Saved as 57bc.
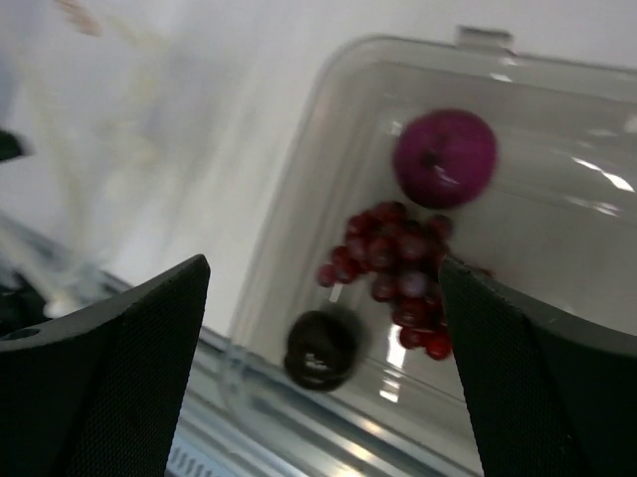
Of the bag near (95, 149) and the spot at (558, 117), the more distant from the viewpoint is the bag near (95, 149).
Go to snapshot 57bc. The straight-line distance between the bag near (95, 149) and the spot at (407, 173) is 16.4 inches.
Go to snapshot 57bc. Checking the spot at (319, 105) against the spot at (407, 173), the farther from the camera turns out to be the spot at (319, 105).
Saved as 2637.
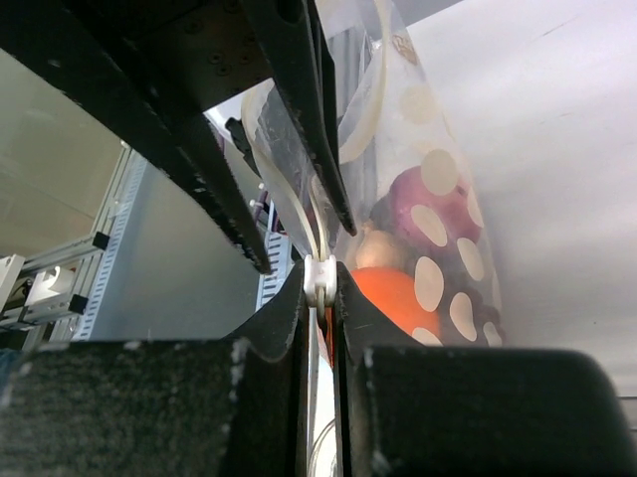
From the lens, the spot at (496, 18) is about 19.2 inches away.
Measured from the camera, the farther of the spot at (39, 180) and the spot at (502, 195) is the spot at (39, 180).
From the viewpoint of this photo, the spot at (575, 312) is 11.8 inches away.
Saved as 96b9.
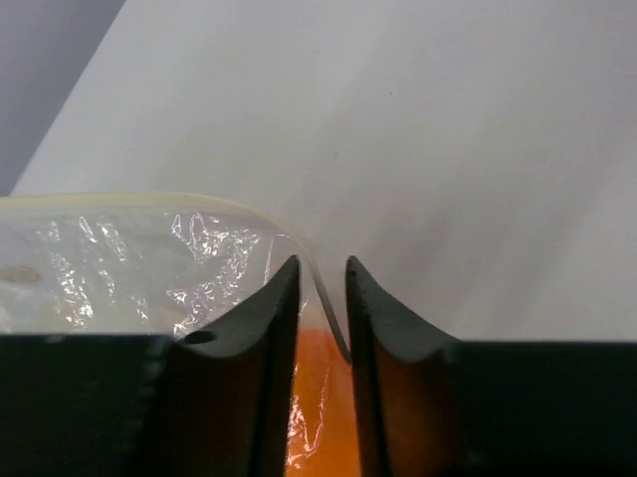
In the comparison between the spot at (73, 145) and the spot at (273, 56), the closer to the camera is the spot at (273, 56).
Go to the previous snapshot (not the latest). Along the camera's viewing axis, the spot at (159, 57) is 5.4 inches out.
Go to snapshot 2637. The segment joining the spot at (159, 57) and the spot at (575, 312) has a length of 12.8 inches.
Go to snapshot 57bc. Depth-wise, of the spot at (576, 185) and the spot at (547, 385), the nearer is the spot at (547, 385).
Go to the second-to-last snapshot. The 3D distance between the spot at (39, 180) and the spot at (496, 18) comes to 60.9 inches.
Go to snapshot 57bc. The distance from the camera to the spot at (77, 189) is 20.1 inches.
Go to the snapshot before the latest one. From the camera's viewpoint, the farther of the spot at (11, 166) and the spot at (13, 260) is the spot at (11, 166).
